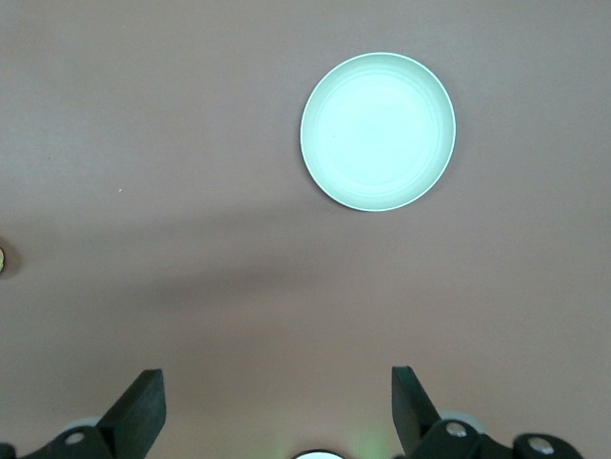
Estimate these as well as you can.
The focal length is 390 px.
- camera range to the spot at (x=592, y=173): 0.58 m
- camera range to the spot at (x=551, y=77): 0.55 m
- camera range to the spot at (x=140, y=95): 0.57 m
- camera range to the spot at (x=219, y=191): 0.60 m
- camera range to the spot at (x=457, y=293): 0.63 m
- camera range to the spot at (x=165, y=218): 0.61 m
